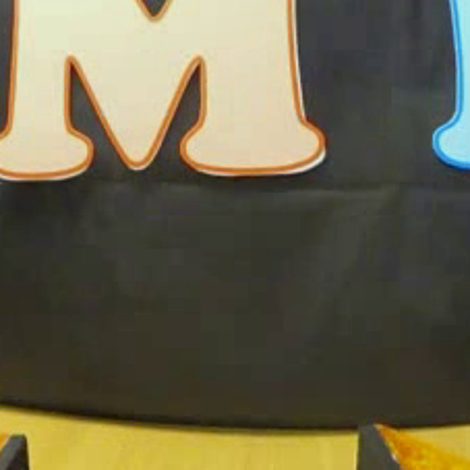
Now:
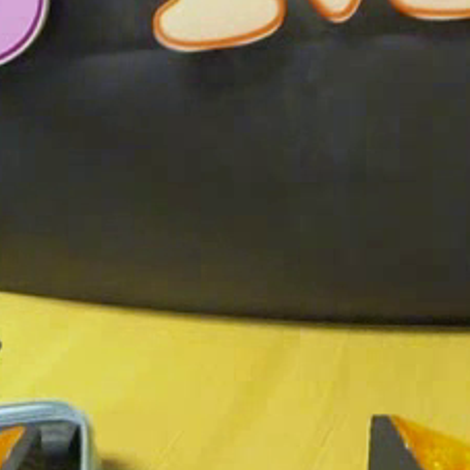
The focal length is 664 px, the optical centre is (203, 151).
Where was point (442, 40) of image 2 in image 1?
[219, 191]
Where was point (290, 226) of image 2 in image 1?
[76, 335]
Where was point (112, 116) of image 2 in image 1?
out of view
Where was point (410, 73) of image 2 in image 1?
[190, 217]
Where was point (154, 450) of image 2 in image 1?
out of view
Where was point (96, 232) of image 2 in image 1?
out of view
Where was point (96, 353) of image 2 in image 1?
out of view
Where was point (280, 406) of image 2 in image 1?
out of view
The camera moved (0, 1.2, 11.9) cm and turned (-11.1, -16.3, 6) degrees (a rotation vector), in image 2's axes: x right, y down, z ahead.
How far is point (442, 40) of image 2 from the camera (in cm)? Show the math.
Same point in image 1: (219, 191)
Lens distortion: too large to triangulate
Estimated depth ≈ 54.8 cm
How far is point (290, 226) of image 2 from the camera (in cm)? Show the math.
Same point in image 1: (76, 335)
Lens distortion: too large to triangulate
Estimated depth ≈ 65.0 cm
